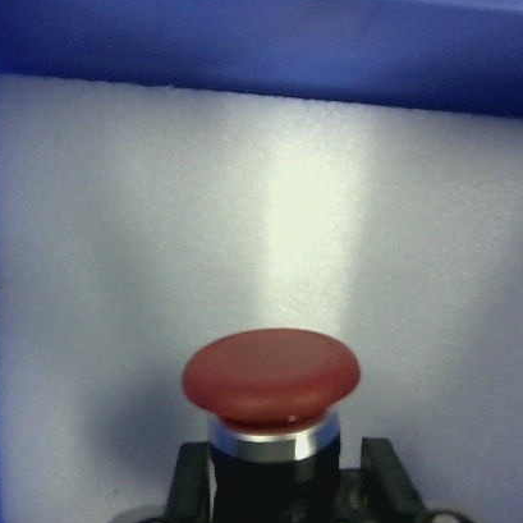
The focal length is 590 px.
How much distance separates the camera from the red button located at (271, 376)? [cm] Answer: 12.8 centimetres
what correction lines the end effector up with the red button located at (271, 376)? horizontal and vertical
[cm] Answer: Left: 0.5 centimetres / up: 3.6 centimetres
